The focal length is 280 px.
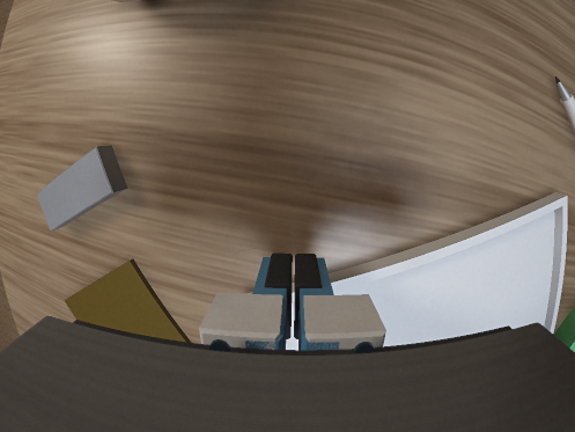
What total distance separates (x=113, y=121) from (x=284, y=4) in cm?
11.6

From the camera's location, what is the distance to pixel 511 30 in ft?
0.355

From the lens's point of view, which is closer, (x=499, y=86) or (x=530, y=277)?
(x=499, y=86)

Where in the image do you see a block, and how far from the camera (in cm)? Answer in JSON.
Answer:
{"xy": [81, 187], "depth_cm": 13.4}

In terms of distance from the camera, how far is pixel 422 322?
15.4 cm

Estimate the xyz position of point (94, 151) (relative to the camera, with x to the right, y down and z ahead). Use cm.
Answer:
(-10.6, -3.5, 12.8)

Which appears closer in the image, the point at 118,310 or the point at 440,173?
the point at 440,173

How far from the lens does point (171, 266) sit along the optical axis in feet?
0.521

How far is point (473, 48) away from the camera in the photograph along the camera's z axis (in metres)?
0.115

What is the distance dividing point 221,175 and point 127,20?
0.116 m

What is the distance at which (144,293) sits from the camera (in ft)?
0.527

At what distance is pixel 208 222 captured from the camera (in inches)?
5.90

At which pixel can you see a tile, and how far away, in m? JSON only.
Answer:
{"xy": [125, 305], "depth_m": 0.165}

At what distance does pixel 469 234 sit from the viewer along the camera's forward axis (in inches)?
5.28

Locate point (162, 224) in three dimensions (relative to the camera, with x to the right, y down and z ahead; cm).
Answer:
(-7.1, 0.5, 15.2)

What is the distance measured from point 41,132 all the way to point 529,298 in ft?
1.211

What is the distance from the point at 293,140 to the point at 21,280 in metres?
0.275

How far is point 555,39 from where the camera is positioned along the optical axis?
0.103 meters
